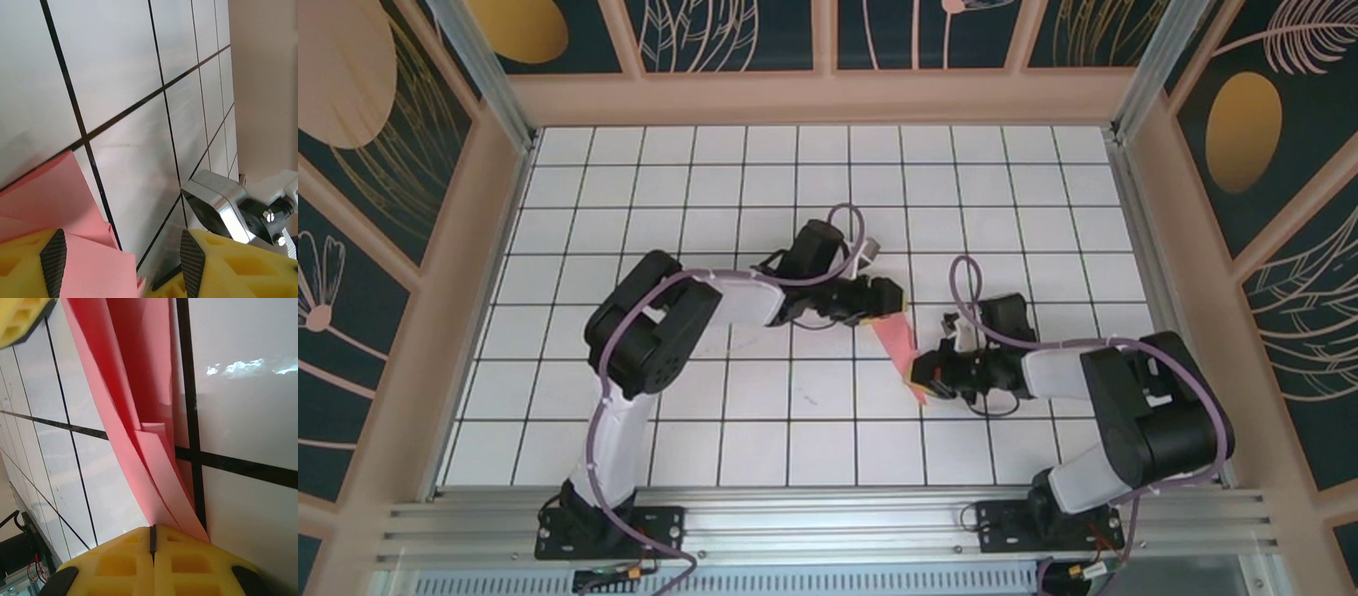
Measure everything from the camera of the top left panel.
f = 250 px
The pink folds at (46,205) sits 34 millimetres from the gripper's fingertips.
